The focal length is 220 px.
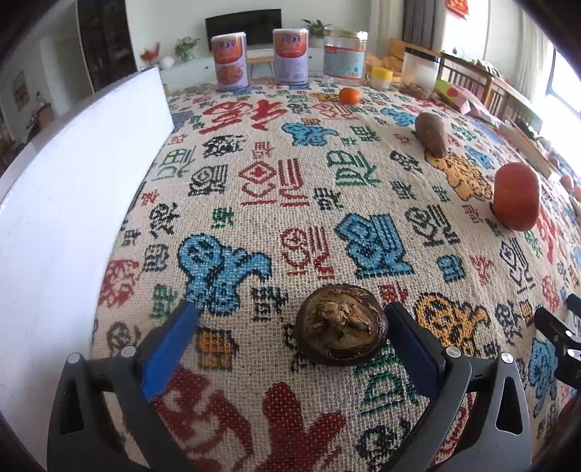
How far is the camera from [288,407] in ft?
0.271

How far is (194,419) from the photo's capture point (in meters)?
0.076

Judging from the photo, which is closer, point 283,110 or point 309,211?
point 309,211

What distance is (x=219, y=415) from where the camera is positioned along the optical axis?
0.079 metres

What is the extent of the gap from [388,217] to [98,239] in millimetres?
211

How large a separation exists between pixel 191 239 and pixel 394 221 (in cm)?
14.2

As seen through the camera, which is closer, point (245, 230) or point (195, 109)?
point (245, 230)

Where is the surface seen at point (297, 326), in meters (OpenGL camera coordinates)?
(0.004, -0.039, -0.095)

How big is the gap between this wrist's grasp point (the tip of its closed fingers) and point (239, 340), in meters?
0.040

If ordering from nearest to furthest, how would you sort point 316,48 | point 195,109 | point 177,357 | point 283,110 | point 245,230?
point 177,357
point 245,230
point 283,110
point 195,109
point 316,48

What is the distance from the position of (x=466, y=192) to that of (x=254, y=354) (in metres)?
0.231

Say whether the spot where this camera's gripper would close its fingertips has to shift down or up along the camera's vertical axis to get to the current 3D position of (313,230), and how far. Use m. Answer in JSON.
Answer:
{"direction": "up", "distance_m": 0.041}

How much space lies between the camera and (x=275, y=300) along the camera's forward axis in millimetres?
116

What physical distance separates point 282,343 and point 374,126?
0.258 meters

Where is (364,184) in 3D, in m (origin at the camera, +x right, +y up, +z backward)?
(0.062, 0.045, -0.169)

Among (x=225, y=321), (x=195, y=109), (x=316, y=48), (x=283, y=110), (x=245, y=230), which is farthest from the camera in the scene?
(x=316, y=48)

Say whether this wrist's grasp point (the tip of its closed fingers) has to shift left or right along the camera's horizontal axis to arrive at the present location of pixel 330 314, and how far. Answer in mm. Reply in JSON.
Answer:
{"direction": "right", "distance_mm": 18}

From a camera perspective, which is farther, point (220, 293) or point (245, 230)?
point (245, 230)

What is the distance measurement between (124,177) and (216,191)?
0.295 ft

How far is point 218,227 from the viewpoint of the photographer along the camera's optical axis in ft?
0.479

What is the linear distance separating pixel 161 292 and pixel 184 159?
0.144m

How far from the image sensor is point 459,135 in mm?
251

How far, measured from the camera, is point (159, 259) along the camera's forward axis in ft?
0.431

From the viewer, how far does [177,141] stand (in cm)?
22.9

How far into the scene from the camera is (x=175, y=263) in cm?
12.9

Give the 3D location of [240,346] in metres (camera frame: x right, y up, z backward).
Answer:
(-0.023, -0.053, -0.101)

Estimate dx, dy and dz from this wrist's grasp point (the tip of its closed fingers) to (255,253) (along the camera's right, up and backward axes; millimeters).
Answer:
(-19, 27, -3)
